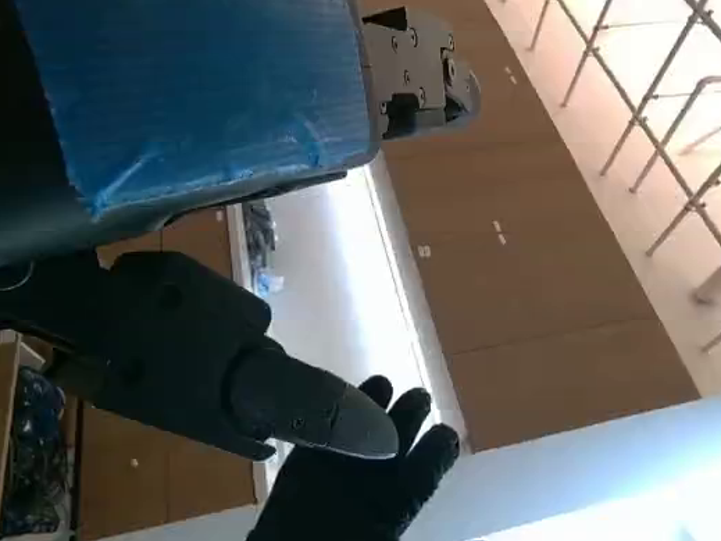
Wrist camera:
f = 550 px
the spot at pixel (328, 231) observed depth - 266.4 cm
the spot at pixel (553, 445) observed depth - 112.4 cm
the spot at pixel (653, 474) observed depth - 107.3 cm
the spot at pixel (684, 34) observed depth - 283.4 cm
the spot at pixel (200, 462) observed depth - 189.0 cm
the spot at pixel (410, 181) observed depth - 246.3 cm
